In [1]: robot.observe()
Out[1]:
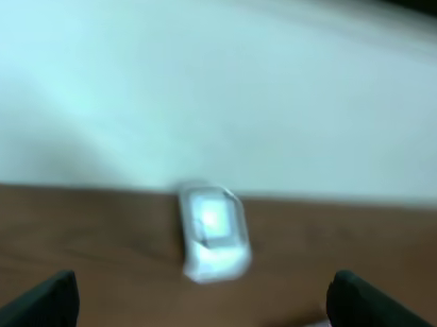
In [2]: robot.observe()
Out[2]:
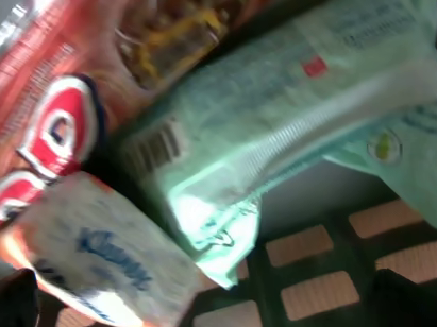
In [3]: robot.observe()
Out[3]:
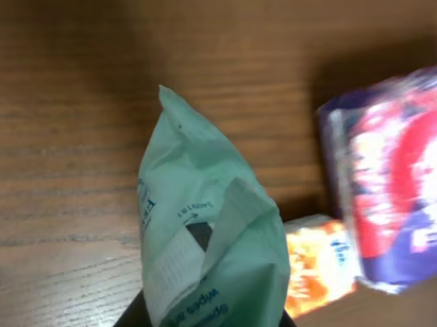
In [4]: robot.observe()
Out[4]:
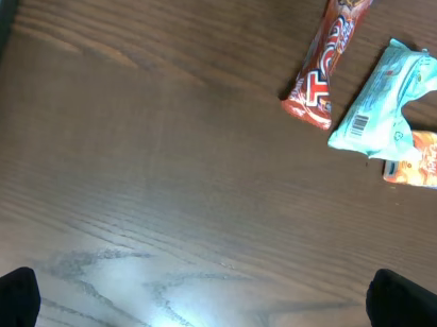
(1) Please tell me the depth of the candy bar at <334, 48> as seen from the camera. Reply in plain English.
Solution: It's about 0.344 m away.
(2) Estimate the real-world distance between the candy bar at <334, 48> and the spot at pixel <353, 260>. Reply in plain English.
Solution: About 0.220 m.
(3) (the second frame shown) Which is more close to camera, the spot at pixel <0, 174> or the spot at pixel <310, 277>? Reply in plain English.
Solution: The spot at pixel <0, 174>, by the look of it.
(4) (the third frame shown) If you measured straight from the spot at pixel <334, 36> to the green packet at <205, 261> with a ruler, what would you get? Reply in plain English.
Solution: It comes to 0.224 m.
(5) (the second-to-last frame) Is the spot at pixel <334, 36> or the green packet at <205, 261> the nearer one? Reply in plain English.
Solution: Going with the green packet at <205, 261>.
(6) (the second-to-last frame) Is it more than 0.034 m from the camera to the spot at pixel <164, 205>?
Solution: yes
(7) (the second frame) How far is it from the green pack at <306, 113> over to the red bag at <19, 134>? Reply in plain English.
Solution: Roughly 0.084 m.
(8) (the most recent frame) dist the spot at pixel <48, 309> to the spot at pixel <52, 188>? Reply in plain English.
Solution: Estimated: 0.126 m.
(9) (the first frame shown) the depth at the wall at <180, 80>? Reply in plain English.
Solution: It's 0.454 m away.
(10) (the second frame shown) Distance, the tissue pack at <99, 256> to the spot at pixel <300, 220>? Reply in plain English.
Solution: The distance is about 0.092 m.
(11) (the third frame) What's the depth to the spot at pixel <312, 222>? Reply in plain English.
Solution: Around 0.223 m.
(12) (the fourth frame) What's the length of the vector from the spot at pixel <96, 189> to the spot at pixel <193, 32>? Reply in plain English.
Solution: I'd say 0.192 m.
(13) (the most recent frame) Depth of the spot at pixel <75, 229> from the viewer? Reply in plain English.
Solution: Maybe 0.349 m.
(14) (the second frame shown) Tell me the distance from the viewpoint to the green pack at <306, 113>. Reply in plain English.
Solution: Somewhere near 0.094 m.
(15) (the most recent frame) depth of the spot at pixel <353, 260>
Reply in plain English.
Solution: It's roughly 0.370 m from the lens.
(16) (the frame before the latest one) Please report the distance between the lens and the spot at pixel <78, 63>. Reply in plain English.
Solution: Its depth is about 0.182 m.
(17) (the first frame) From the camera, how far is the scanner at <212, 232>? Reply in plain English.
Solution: About 0.528 m from the camera.
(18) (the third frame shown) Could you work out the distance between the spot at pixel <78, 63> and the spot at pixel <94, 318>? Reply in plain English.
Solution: Around 0.146 m, point to point.
